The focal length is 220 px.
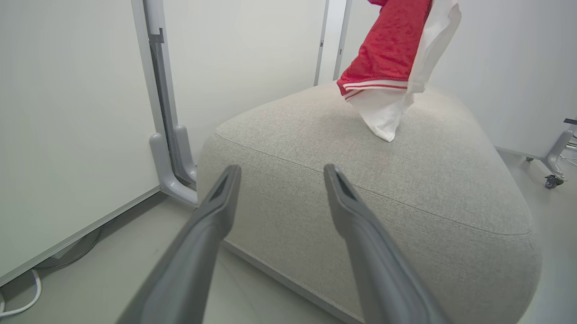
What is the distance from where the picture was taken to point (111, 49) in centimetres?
44.7

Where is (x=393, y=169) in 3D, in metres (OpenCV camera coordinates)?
(0.144, 0.019, 0.301)

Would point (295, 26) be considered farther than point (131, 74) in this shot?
Yes

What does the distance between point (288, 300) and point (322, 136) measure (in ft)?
1.210

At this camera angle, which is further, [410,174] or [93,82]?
[93,82]

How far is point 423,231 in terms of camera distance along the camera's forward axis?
25.4cm

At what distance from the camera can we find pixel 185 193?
652 millimetres

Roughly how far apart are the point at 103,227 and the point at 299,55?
1.109 metres

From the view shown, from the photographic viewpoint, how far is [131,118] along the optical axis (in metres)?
0.530

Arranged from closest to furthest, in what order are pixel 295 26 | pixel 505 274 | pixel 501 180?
pixel 505 274
pixel 501 180
pixel 295 26

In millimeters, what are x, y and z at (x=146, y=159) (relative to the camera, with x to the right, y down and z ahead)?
(-393, 10, 595)

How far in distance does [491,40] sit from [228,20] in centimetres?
111.0

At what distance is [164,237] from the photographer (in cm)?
58.8

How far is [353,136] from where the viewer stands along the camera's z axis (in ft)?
1.215

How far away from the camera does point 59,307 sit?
41.2cm

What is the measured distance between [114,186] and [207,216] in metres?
0.620

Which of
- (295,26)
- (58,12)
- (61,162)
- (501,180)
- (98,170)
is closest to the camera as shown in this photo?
(501,180)

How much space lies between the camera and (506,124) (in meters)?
1.010

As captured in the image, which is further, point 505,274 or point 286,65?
point 286,65

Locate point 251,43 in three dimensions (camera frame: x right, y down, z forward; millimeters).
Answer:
(-141, -426, 826)

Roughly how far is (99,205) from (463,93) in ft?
4.879

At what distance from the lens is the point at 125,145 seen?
53.5cm

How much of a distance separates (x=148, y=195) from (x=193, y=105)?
30.1 centimetres
